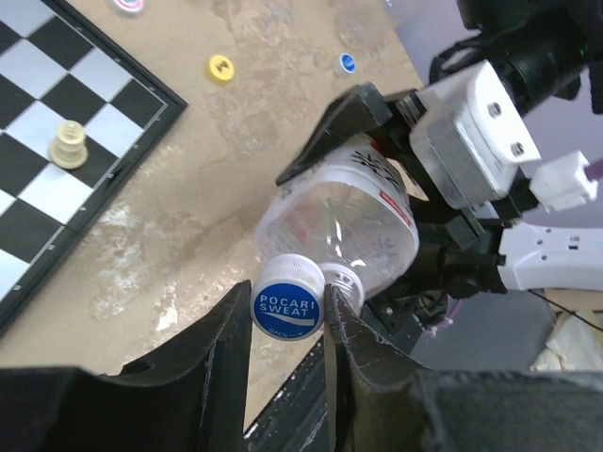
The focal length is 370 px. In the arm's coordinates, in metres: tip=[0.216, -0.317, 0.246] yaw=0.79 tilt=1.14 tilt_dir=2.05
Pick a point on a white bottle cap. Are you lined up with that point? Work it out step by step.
White bottle cap: pixel (287, 292)
Spot straight below the gripper: (153, 298)
Offset right in the picture ~ -0.011 m (measured in the arm's xy plane; from this camera angle, the point appears right of the landing spot)
Offset up in the picture ~ -0.002 m
Picture right, in the arm's axes = (cos(yaw), sin(yaw)) = (cos(0.79), sin(0.79)) = (0.704, 0.710)
Picture up, in the arm's axes = (-sin(yaw), cos(yaw)) = (-0.710, 0.704)
Move = offset right * picture right + offset up * picture up = -0.011 * (0.704, 0.710) + (-0.002) * (-0.710, 0.704) = (-0.006, -0.009) m
Goal = tip + move = (0.216, -0.317) + (-0.006, -0.009) = (0.210, -0.326) m
Distance to move = sqrt((-0.006)**2 + (-0.009)**2) = 0.011 m
Lined up (within 0.02 m)? 0.011 < 0.02, so yes
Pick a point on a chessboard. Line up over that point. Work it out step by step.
Chessboard: pixel (63, 71)
Spot straight below the gripper: (153, 298)
Offset right in the picture ~ -0.092 m
Offset up in the picture ~ 0.182 m
Picture right, in the arm's axes = (cos(yaw), sin(yaw)) = (cos(0.79), sin(0.79)) = (0.704, 0.710)
Picture up, in the arm's axes = (-sin(yaw), cos(yaw)) = (-0.710, 0.704)
Move = offset right * picture right + offset up * picture up = -0.092 * (0.704, 0.710) + 0.182 * (-0.710, 0.704) = (-0.194, 0.063) m
Goal = tip + move = (0.216, -0.317) + (-0.194, 0.063) = (0.022, -0.254) m
Distance to move = sqrt((-0.194)**2 + 0.063**2) = 0.204 m
Lined up to begin with (within 0.02 m)? 0.204 >= 0.02, so no
